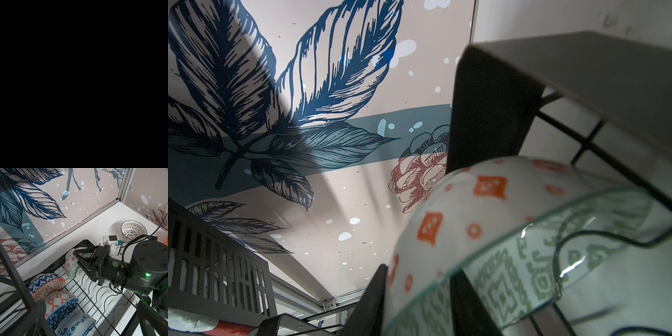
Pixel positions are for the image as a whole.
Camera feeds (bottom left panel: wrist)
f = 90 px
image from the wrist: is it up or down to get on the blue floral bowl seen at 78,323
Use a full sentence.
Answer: Judging by the wrist camera, the tool tip reaches alignment with the blue floral bowl seen at 78,323 by moving down.
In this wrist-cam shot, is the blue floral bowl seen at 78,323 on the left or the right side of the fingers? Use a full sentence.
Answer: The side of the gripper that the blue floral bowl seen at 78,323 is on is the left.
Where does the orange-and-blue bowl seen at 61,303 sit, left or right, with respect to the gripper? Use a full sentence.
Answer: The orange-and-blue bowl seen at 61,303 lies to the gripper's left.
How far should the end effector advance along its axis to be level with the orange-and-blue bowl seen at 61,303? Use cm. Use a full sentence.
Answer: Looking down the gripper's axis, the fingertips are behind the orange-and-blue bowl seen at 61,303 by 8.1 centimeters.
